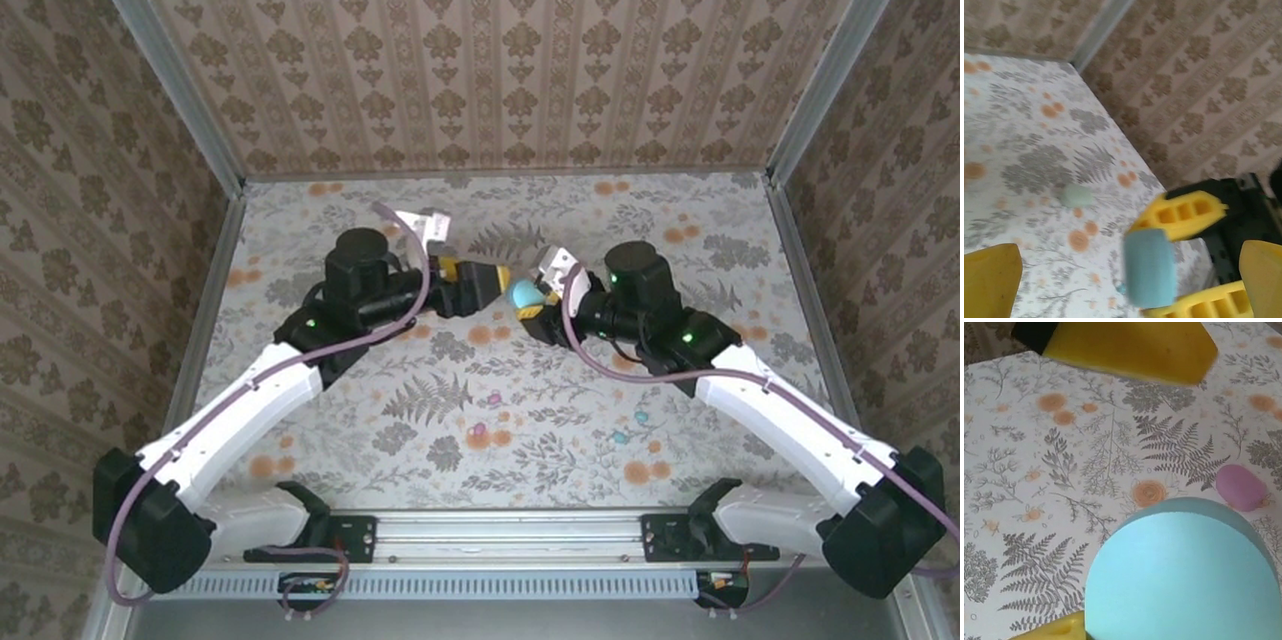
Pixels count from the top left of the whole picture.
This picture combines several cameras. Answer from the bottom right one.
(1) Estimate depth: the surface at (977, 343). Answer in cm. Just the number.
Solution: 68.2
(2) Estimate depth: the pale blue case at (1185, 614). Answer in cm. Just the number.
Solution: 6.9
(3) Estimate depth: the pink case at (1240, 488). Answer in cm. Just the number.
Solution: 40.4
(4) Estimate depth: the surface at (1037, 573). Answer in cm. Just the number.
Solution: 38.3
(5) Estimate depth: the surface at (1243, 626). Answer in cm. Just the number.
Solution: 6.7
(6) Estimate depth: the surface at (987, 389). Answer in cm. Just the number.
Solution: 58.1
